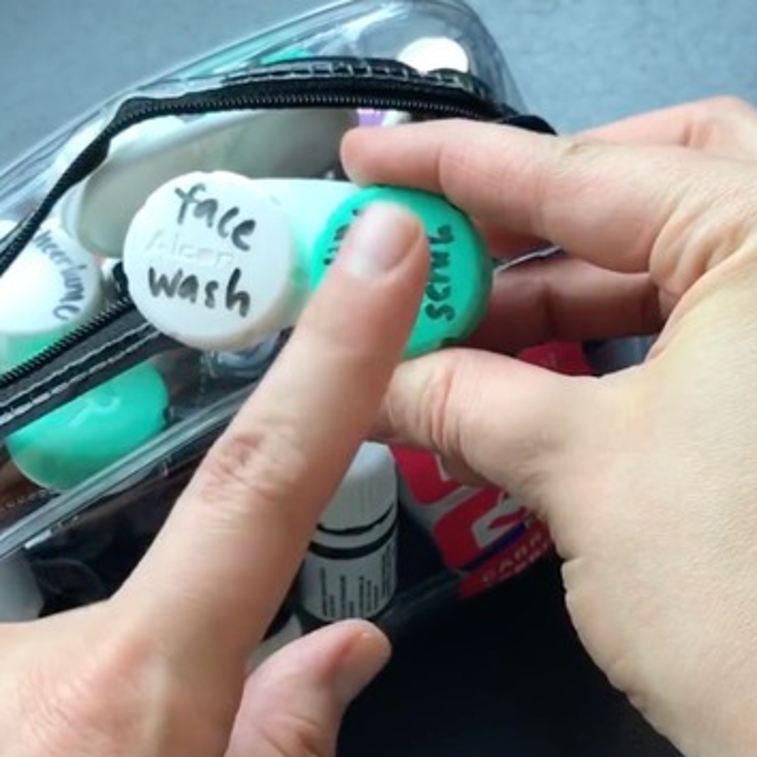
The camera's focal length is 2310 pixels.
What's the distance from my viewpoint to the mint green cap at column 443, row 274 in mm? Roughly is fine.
That's 401 mm.
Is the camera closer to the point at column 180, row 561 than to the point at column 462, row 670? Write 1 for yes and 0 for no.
1
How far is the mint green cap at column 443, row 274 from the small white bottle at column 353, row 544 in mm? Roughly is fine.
Best guess: 63 mm.
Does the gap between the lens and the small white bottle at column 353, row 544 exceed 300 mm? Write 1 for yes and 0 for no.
1
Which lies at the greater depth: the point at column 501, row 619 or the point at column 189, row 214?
Looks like the point at column 501, row 619.
